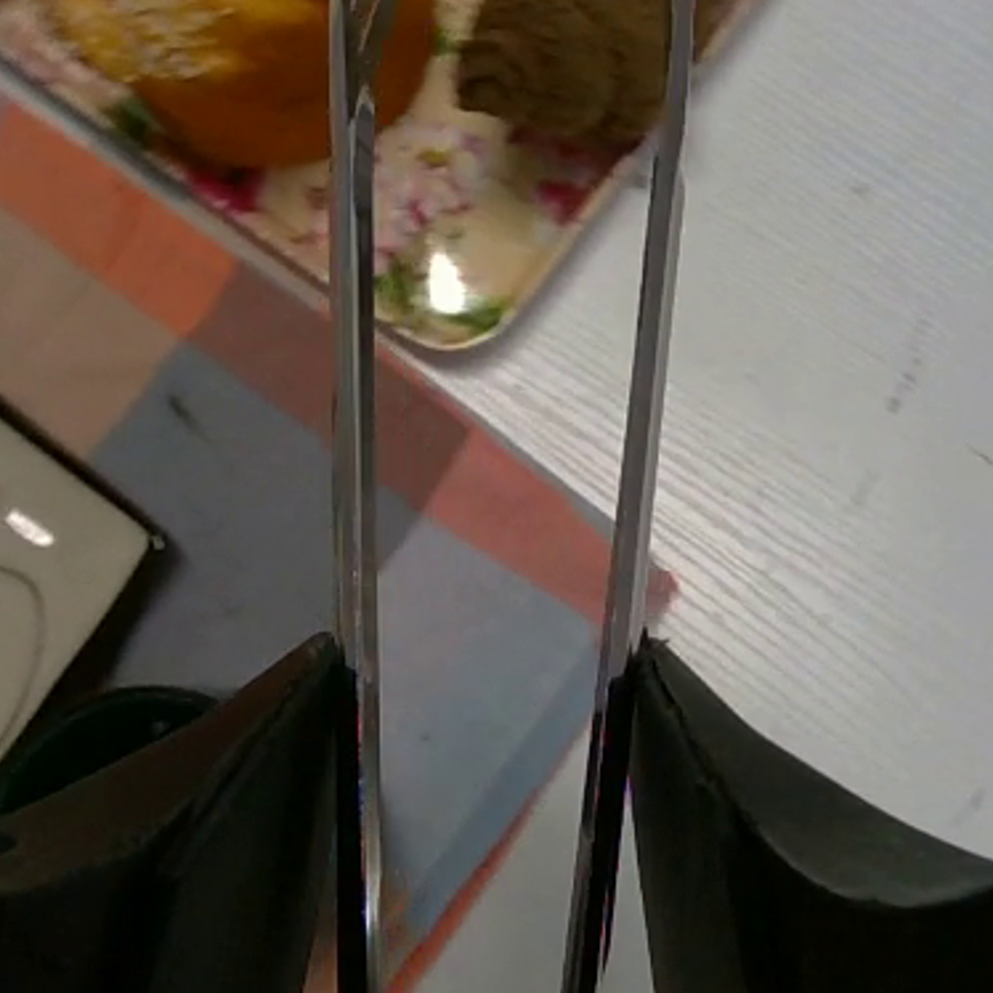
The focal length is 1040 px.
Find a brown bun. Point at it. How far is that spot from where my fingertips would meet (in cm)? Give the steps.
Where the fingertips would meet: at (487, 660), depth ≈ 14.9 cm
Brown bun: at (572, 30), depth ≈ 29.2 cm
Ahead = object depth − fingertip depth = 29.2 − 14.9 = 14.3 cm
Right of the fingertips ≈ 1.8 cm
Down from the fingertips ≈ -16.1 cm
Straight-line distance = √(ahead² + right² + down²) = √(14.3² + 1.8² + (-16.1)²) = 21.6 cm
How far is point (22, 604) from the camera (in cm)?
33.6
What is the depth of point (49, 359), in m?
0.354
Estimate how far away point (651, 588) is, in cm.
32.9
